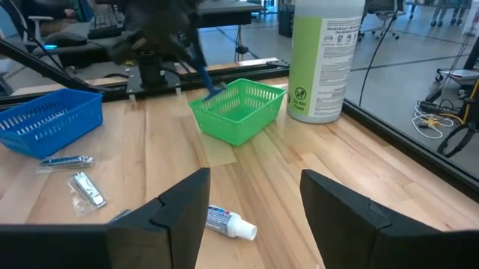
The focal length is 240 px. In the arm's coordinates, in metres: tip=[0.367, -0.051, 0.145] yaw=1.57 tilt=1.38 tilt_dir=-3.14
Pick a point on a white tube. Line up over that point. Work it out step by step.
White tube: at (233, 223)
Where the gripper would land: below the image
Gap right in the image ≈ -0.019 m
Gap up in the image ≈ 0.083 m
Image right, in the arm's axes = (cos(yaw), sin(yaw)) = (cos(1.57), sin(1.57)) = (0.001, 1.000)
Image up, in the arm's axes = (-sin(yaw), cos(yaw)) = (-1.000, 0.001)
Move = gap right · image right + gap up · image up = -0.019 · (0.001, 1.000) + 0.083 · (-1.000, 0.001) = (-0.083, -0.019) m
Target = tip + move = (0.367, -0.051) + (-0.083, -0.019) = (0.284, -0.070) m
Distance to move = √((-0.083)² + (-0.019)²) = 0.085 m
Lined up to begin with (within 0.02 m)? 0.085 ≥ 0.02, so no
